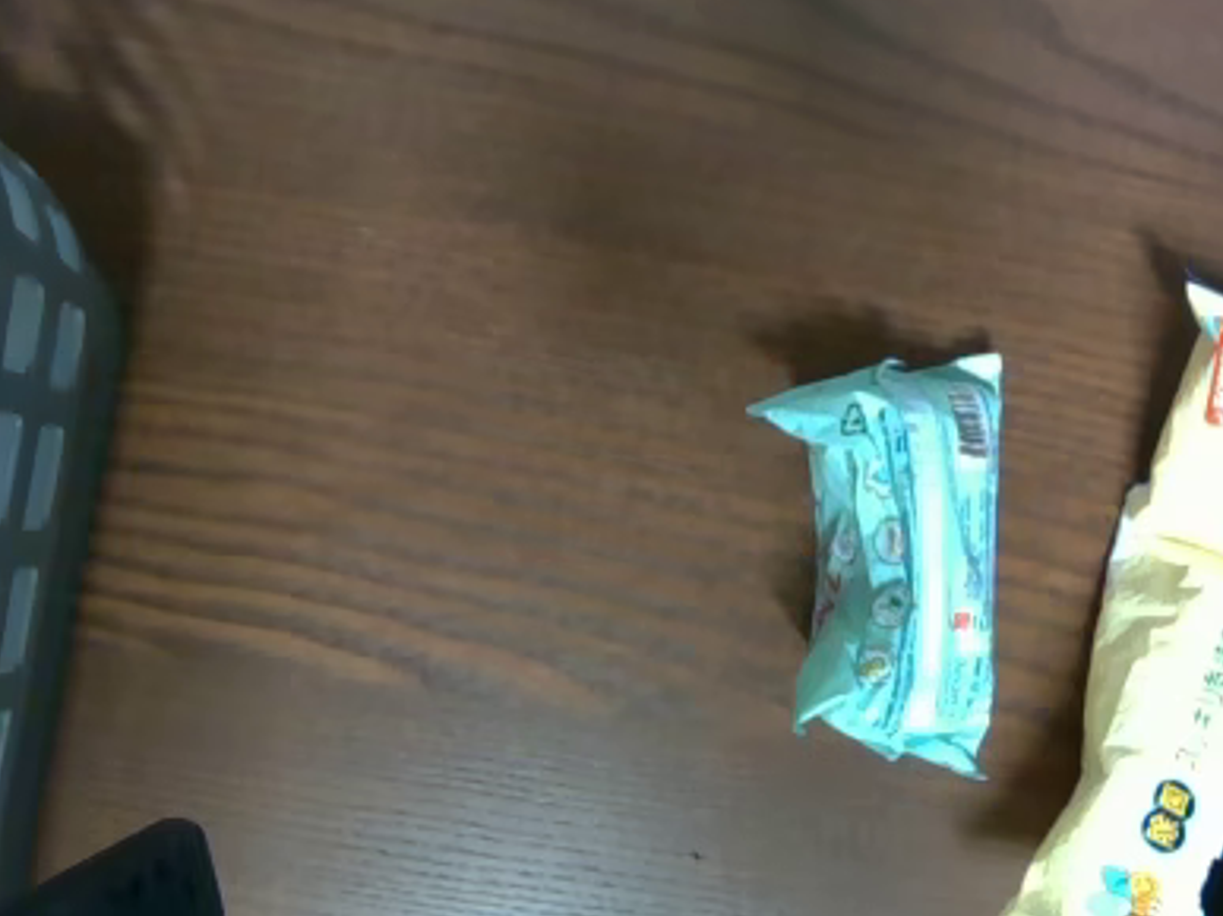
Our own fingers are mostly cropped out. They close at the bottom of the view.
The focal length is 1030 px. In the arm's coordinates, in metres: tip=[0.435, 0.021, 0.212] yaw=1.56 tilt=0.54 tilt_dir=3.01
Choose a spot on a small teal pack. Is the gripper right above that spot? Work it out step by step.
Small teal pack: pixel (895, 424)
Where the gripper would land: (642, 688)
Error right in the image ≈ 0.067 m
Error up in the image ≈ 0.075 m
Image right, in the arm's axes = (cos(yaw), sin(yaw)) = (cos(1.56), sin(1.56)) = (0.011, 1.000)
Image up, in the arm's axes = (-sin(yaw), cos(yaw)) = (-1.000, 0.011)
Move = error right × image right + error up × image up = 0.067 × (0.011, 1.000) + 0.075 × (-1.000, 0.011) = (-0.074, 0.068) m
Target = tip + move = (0.435, 0.021) + (-0.074, 0.068) = (0.361, 0.089) m
Length of the move = √((-0.074)² + 0.068²) = 0.100 m
Lined up (within 0.02 m)? 0.100 ≥ 0.02, so no
